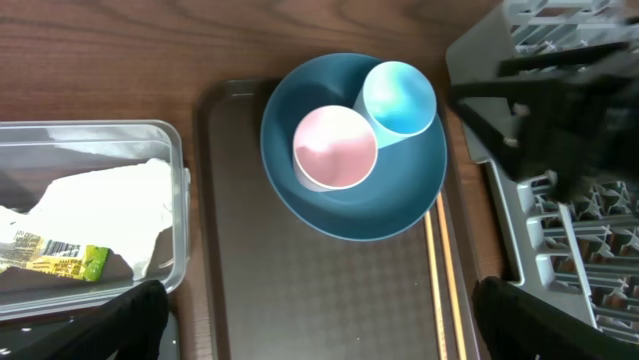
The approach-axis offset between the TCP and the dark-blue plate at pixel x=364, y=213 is 24 cm.
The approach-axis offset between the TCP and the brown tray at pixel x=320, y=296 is 18 cm.
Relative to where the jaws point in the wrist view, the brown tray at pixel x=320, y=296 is 19 cm down.
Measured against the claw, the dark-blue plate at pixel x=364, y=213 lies right.
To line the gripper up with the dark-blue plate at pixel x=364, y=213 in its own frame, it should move 5 cm right and 12 cm down.
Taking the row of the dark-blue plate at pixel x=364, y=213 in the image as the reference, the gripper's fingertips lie below it.
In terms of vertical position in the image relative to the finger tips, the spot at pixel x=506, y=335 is further down.
